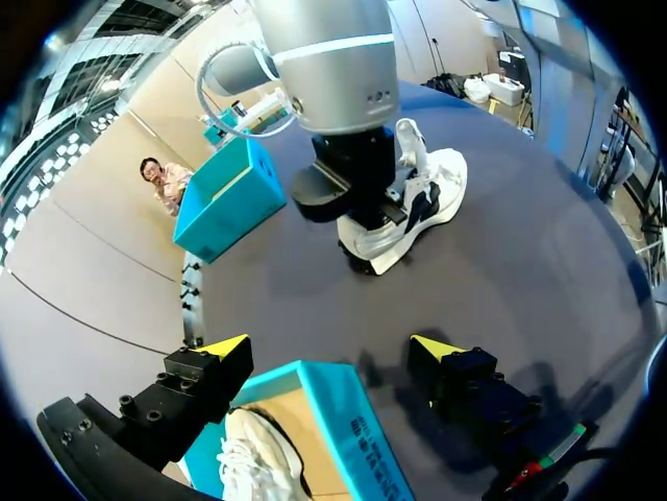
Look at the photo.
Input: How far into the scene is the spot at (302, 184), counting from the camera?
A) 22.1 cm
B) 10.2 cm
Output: A)
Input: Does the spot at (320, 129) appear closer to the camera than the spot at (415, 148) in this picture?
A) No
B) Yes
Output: B)
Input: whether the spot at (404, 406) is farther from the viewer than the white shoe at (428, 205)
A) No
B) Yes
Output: A)
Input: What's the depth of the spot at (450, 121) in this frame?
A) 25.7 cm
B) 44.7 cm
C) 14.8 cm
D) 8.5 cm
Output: B)
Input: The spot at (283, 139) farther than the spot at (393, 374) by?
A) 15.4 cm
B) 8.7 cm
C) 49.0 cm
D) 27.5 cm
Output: C)
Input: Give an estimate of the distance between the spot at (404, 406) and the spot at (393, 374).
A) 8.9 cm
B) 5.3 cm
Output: B)
